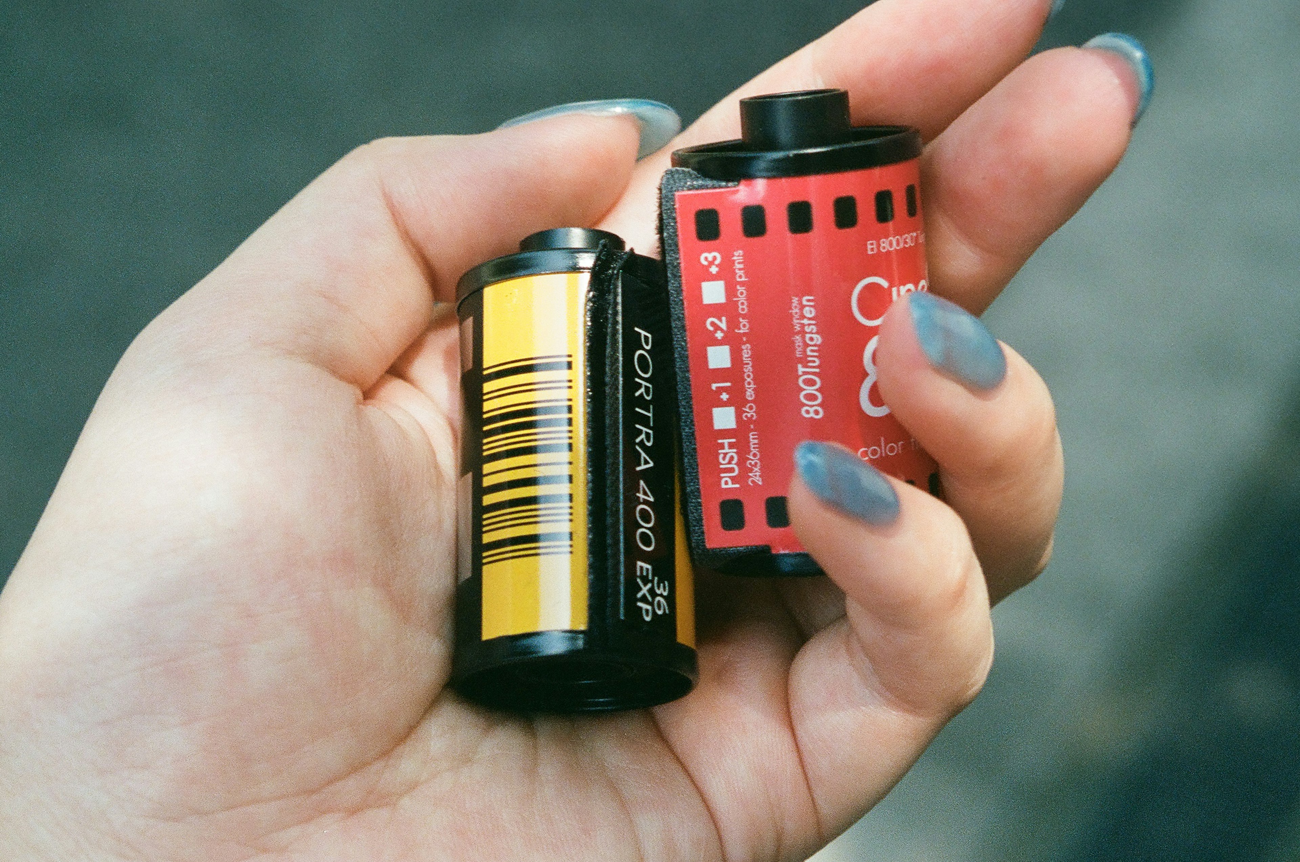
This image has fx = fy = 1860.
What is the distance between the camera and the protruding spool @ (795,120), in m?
0.187 m.
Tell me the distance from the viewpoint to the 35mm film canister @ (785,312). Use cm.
18.8 cm.
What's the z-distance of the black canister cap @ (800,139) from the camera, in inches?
7.4 in.
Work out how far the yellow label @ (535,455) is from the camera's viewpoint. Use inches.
7.4 in.
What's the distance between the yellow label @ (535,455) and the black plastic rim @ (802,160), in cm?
4.0 cm.
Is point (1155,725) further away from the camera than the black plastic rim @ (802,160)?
Yep.
